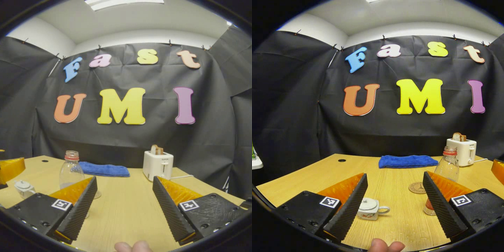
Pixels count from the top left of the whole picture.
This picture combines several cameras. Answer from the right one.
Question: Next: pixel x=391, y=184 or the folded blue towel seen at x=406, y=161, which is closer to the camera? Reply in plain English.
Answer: Between pixel x=391, y=184 and the folded blue towel seen at x=406, y=161, the one closer to the camera is pixel x=391, y=184.

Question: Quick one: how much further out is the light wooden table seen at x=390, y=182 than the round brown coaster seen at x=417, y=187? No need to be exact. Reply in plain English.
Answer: Behind the round brown coaster seen at x=417, y=187, at a greater camera distance, sits the light wooden table seen at x=390, y=182, by 65 mm.

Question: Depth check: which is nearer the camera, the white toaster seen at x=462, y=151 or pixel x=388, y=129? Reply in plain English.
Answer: In the comparison between the white toaster seen at x=462, y=151 and pixel x=388, y=129, the closer to the camera is the white toaster seen at x=462, y=151.

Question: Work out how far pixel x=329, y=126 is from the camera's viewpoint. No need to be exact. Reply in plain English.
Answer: From the viewpoint of this photo, pixel x=329, y=126 is 917 mm away.

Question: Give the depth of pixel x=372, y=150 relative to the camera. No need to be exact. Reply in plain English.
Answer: In camera coordinates, pixel x=372, y=150 has a depth of 801 mm.

